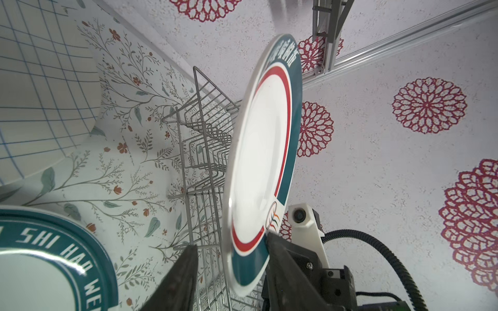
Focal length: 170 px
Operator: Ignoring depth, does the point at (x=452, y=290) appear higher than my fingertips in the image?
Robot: no
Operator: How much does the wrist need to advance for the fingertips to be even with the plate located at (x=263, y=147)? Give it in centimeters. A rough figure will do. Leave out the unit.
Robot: 8
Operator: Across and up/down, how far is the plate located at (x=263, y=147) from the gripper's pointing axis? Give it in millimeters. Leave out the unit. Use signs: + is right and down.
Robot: [23, -24]
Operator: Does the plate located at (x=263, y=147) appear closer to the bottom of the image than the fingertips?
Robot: no
